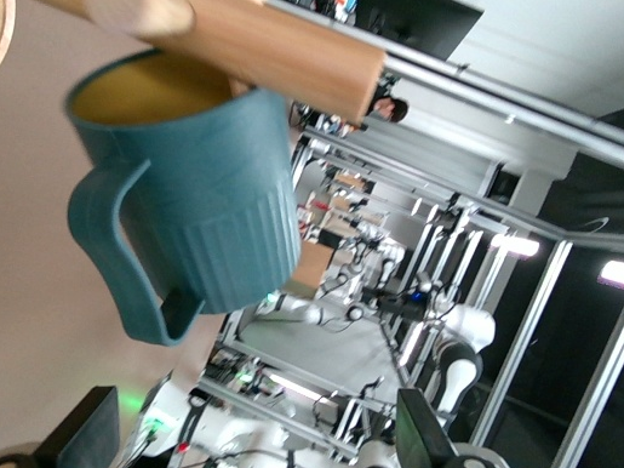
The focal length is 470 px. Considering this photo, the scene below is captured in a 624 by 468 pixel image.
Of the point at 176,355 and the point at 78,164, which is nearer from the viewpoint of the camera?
the point at 78,164

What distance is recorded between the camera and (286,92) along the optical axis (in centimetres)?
14.5

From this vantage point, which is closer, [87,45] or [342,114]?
[342,114]

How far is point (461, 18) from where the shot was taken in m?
1.223

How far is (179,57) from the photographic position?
0.160 m

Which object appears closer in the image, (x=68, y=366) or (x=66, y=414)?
(x=68, y=366)

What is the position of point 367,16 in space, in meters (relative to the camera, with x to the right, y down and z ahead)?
(0.179, -0.703, 1.500)

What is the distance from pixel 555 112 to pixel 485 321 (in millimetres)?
660

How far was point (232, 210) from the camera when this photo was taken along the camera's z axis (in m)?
0.170

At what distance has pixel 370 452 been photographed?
1.329 m

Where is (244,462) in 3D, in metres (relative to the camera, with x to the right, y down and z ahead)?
(-0.184, 0.614, 1.269)

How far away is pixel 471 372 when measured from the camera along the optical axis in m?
1.200

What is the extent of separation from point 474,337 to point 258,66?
1.249 m

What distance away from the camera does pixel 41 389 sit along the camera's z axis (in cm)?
64.6

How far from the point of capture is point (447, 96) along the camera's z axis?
2.569ft

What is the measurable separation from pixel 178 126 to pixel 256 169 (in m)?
0.034

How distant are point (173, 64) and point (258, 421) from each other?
1391 mm
